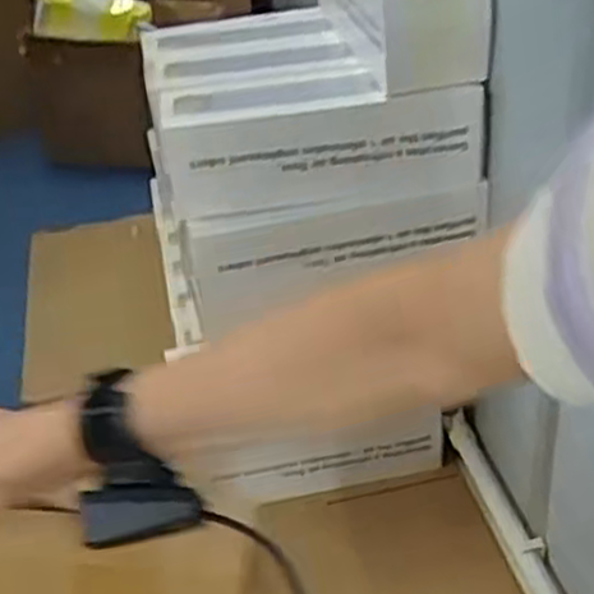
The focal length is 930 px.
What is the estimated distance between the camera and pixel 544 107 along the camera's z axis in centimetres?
101.8

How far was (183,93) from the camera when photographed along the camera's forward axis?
1.08 meters

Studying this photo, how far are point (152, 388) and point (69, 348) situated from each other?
1285mm

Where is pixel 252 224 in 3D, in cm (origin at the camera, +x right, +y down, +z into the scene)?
(-4.7, -7.5, 102.9)

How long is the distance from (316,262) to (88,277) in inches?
35.70

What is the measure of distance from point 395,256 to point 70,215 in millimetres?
1169

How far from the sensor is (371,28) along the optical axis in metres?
1.21

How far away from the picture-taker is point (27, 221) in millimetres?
2001

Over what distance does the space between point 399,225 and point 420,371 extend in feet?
2.04

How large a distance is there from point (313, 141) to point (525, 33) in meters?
0.24

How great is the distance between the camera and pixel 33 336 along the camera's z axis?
174.3 cm

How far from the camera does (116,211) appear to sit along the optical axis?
6.905 feet

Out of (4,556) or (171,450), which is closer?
(171,450)

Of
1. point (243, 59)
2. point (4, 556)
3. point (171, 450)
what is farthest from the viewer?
point (243, 59)

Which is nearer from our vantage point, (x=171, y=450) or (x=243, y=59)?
(x=171, y=450)

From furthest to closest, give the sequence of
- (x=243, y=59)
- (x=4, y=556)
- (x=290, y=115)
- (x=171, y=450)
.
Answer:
(x=243, y=59) → (x=290, y=115) → (x=4, y=556) → (x=171, y=450)

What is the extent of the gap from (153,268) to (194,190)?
85.9 cm

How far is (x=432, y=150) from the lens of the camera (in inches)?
40.48

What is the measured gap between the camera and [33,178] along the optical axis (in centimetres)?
213.1

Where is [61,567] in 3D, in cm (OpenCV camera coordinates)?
(-15.3, 17.6, 59.2)

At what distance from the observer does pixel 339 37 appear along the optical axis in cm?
118.8

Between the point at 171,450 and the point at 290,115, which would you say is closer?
the point at 171,450

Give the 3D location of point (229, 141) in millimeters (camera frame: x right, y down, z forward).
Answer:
(-68, -155, 996)
